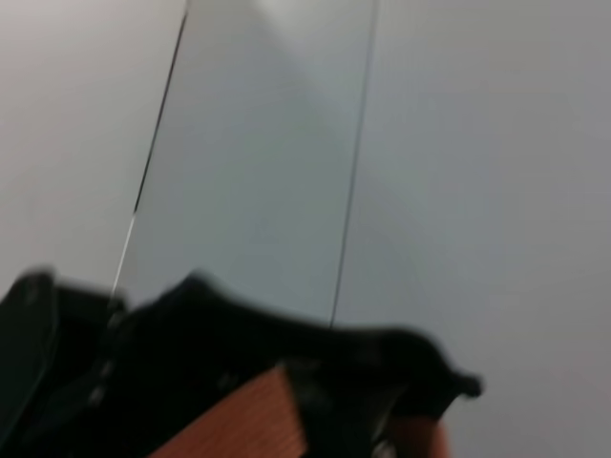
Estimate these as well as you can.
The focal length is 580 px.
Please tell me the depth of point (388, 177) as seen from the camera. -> Roughly 70.0 cm.
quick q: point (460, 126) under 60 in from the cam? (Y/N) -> Y.
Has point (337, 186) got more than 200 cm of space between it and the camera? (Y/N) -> N.
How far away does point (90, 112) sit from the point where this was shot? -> 86.0 cm or so.
